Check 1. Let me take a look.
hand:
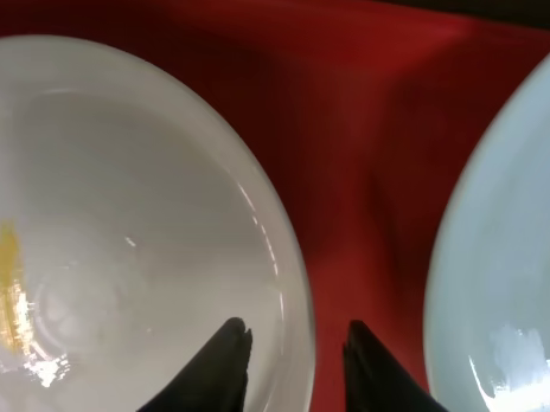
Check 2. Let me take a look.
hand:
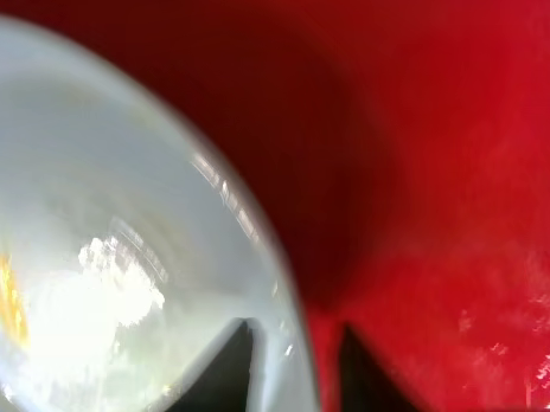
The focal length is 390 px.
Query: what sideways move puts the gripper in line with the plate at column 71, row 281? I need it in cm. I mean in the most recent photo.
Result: My estimate is 7.4 centimeters to the left.
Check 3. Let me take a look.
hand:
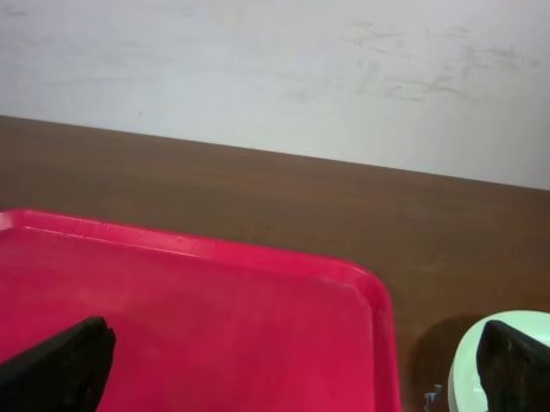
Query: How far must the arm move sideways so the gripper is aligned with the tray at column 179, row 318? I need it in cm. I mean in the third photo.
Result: Close to 9.3 centimeters to the left.
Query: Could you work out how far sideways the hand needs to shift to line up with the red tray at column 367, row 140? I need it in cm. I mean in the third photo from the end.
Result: Approximately 2.5 centimeters to the right.
